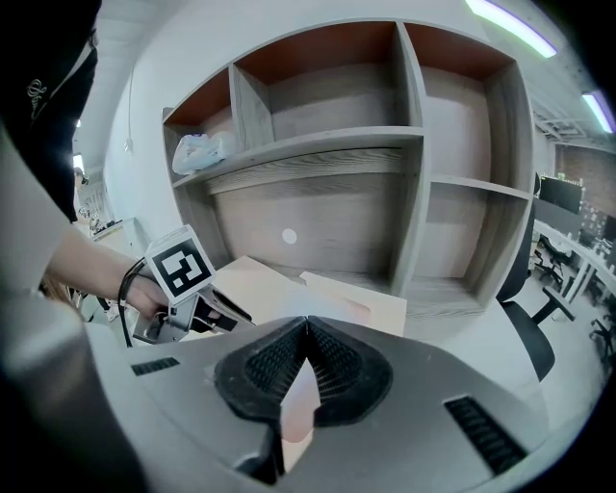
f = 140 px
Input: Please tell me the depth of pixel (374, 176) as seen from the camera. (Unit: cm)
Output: 29.5 centimetres
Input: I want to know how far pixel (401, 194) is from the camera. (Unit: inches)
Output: 10.9 inches
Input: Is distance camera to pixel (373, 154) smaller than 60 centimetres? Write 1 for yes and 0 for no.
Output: 1
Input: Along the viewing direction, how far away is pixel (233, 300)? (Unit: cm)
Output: 34.7 centimetres
